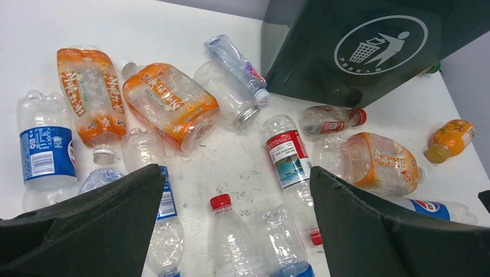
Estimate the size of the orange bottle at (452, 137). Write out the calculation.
Real size ≈ 12.4 cm
Edge pixels: (429, 161), (468, 122)
Apparent size = √((468 − 429)² + (161 − 122)²) = 55 px
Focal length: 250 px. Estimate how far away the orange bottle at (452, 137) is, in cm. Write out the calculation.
Distance from the camera = focal length × real size / apparent size = 250 × 12.4 / 55 = 56.4 cm
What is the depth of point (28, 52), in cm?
43.9
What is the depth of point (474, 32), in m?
0.357
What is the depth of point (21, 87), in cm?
41.2
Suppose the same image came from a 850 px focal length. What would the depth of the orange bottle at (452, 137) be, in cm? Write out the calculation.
Distance from the camera = focal length × real size / apparent size = 850 × 12.4 / 55 = 191.6 cm
